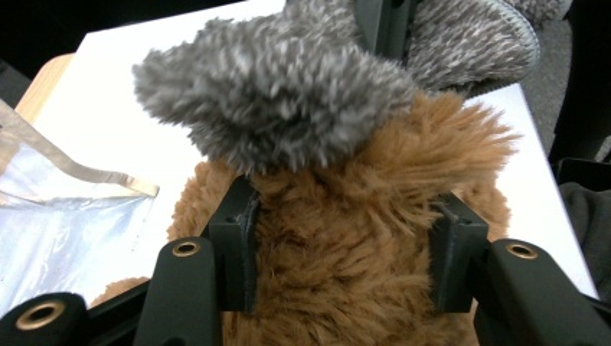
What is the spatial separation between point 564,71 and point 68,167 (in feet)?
4.08

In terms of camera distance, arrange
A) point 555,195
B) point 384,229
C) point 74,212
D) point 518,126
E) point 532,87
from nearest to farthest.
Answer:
point 384,229 → point 555,195 → point 518,126 → point 74,212 → point 532,87

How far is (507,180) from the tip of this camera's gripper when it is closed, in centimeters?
15.7

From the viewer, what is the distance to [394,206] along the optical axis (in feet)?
0.27

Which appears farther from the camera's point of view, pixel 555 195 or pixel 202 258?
pixel 555 195

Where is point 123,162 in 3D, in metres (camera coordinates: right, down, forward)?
(-0.176, -0.011, 0.300)

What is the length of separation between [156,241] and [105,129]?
6.25 inches

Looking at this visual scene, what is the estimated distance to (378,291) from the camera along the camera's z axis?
0.263 feet

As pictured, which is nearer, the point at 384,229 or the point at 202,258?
the point at 202,258

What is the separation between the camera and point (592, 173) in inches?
14.42

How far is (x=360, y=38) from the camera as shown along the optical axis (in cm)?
8.9

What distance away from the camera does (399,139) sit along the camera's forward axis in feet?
0.27

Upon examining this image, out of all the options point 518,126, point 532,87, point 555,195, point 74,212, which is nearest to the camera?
point 555,195

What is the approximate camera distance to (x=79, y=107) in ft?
1.18

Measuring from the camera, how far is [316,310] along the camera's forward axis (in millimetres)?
81

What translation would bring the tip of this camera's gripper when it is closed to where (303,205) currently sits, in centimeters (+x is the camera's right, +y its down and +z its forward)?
(-1.0, 0.1, -2.8)

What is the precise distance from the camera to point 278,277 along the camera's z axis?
3.28 inches

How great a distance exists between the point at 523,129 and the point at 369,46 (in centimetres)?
19.3

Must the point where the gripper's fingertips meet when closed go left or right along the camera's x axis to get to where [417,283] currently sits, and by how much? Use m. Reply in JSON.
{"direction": "right", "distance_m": 0.019}

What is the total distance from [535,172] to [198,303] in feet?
0.76

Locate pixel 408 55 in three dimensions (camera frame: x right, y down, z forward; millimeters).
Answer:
(32, -37, 98)

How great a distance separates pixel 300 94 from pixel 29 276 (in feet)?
1.03

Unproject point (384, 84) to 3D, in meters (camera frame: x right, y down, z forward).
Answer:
(0.021, -0.024, 0.084)

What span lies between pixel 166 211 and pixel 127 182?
0.04 meters

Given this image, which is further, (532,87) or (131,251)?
(532,87)

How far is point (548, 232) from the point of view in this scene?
0.19 m

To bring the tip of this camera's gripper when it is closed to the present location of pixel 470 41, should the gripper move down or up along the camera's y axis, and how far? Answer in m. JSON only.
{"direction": "up", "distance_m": 0.047}
